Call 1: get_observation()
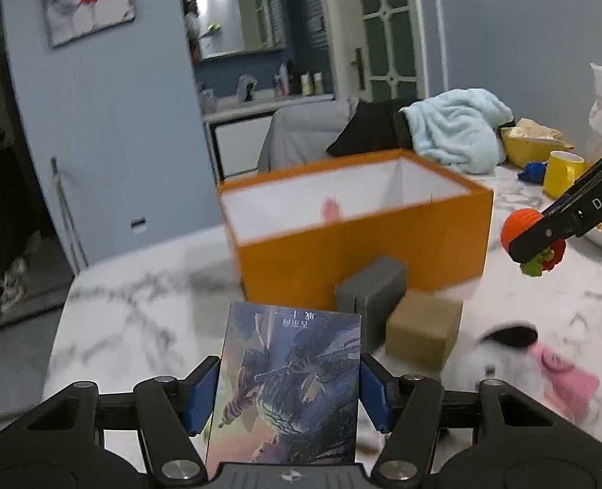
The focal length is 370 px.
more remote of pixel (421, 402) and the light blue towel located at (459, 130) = the light blue towel located at (459, 130)
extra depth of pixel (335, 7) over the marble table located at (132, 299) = 128.3cm
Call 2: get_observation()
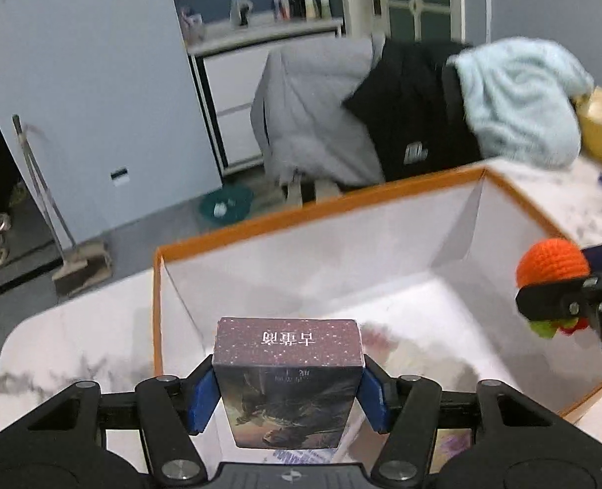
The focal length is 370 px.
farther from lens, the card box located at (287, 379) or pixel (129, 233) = pixel (129, 233)
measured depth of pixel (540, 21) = 70.5cm
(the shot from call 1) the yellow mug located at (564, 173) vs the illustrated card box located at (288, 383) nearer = the illustrated card box
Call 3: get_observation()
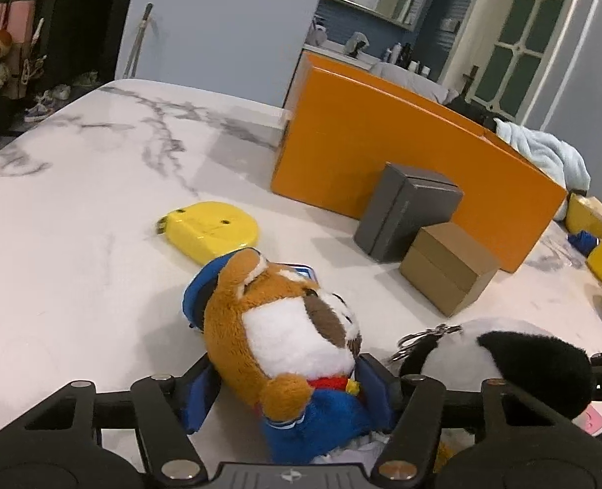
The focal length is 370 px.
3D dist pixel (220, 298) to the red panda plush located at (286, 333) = 2.7cm
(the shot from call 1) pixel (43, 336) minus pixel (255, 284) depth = 126.2cm
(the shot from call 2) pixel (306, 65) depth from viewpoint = 75.6cm
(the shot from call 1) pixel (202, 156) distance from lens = 188.6cm
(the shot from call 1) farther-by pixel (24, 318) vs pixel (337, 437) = 165.9cm
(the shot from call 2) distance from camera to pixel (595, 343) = 20.3cm
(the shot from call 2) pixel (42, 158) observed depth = 134.3cm
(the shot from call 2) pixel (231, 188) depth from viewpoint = 182.5cm
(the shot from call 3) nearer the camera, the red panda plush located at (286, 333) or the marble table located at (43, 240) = the red panda plush
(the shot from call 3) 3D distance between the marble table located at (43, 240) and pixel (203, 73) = 178.7cm
